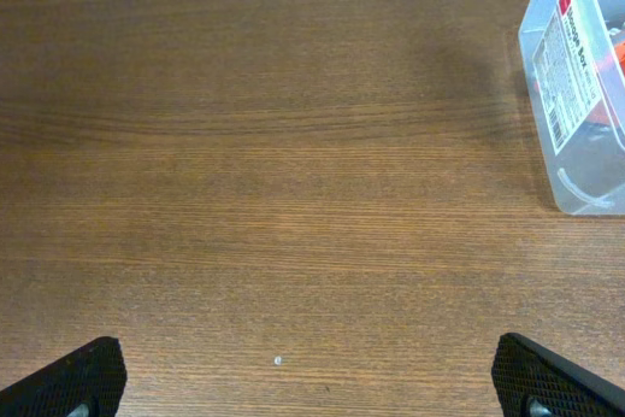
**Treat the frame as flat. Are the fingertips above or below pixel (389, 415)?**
above

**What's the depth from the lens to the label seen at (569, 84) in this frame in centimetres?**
22.1

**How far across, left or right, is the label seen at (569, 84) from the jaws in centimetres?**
14.7 right

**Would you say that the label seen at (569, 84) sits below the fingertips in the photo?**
no

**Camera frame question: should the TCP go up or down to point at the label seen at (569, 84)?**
up

